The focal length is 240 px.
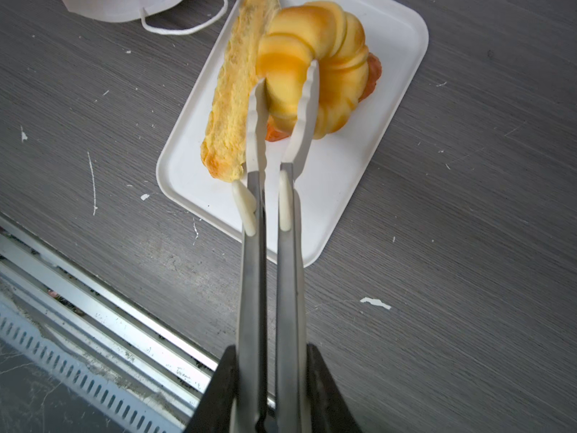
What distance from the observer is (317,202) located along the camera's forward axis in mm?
290

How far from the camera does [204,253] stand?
29.4 cm

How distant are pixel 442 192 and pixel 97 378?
47.1cm

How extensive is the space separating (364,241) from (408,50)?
8.38 inches

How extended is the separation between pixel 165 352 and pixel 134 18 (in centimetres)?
38.6

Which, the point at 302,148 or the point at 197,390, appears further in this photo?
the point at 197,390

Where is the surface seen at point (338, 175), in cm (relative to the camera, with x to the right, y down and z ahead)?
(5.7, -4.5, 29.0)

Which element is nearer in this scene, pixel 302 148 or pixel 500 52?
pixel 302 148

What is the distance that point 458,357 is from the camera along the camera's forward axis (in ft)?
0.933

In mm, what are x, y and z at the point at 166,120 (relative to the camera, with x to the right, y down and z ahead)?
(-157, -115, 299)

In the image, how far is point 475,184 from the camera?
0.289m

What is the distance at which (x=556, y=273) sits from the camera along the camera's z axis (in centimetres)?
28.5

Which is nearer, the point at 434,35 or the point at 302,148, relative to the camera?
the point at 302,148

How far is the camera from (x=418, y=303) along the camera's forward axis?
28.7cm

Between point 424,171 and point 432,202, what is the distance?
34 mm

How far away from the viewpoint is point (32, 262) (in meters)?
0.297

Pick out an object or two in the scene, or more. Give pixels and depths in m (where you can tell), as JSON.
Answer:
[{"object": "ring bun", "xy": [285, 59]}, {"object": "long stick", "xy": [230, 105], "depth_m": 0.262}]

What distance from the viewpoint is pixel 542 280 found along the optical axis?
28.5 centimetres
